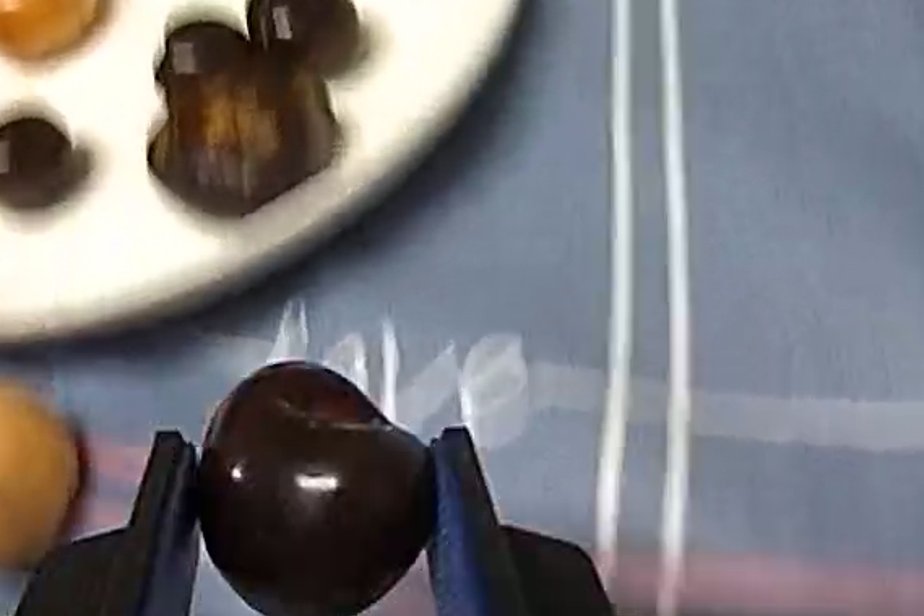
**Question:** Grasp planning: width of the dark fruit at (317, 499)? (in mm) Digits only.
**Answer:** 29

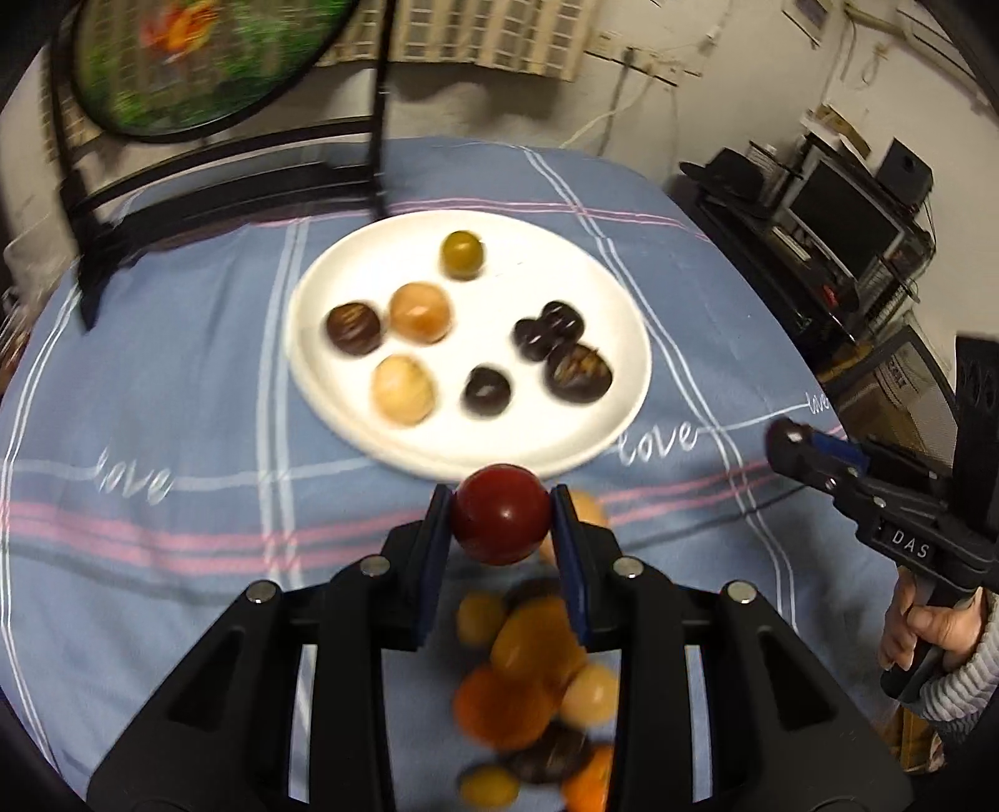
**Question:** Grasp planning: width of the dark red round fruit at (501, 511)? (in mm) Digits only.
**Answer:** 29

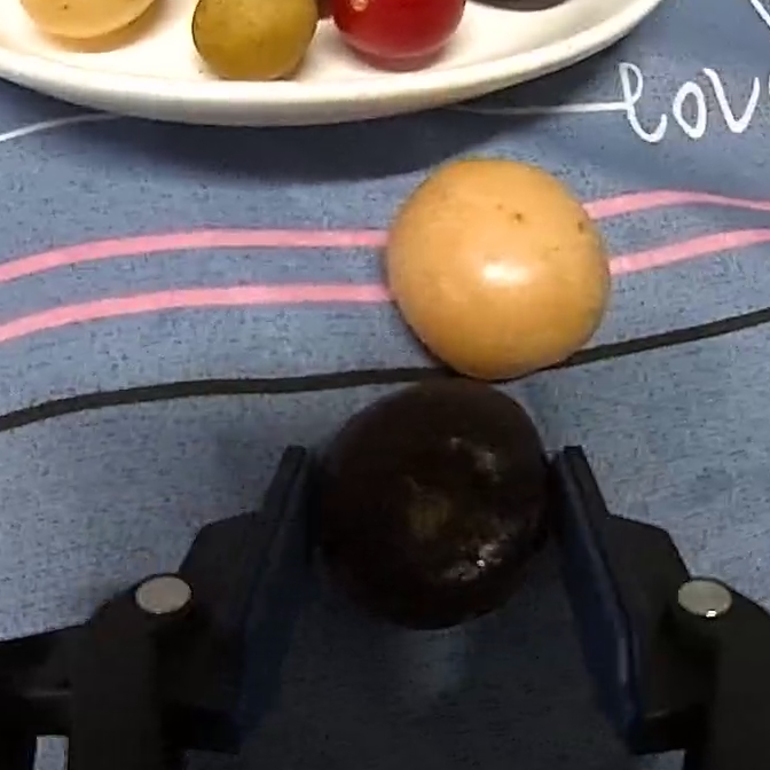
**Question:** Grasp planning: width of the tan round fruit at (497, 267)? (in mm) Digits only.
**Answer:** 40

